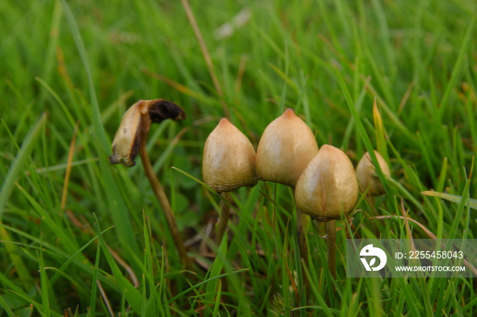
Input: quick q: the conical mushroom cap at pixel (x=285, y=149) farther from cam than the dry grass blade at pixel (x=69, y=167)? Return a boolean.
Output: false
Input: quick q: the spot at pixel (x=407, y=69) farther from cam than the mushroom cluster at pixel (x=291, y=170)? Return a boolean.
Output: true
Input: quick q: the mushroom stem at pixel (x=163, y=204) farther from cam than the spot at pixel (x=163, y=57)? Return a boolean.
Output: false
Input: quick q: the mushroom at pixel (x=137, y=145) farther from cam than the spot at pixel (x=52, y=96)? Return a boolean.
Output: false
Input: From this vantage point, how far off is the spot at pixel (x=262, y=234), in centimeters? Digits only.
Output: 16.0
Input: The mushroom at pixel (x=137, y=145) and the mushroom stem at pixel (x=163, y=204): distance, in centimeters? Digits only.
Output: 1.7
